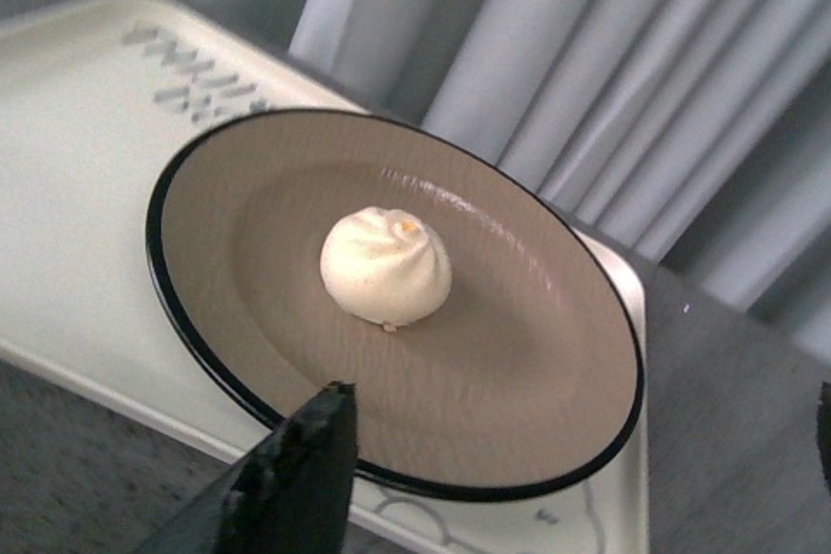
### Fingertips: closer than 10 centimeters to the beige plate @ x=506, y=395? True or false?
false

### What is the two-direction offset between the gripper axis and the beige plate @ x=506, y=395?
1.4 centimeters left, then 13.4 centimeters down

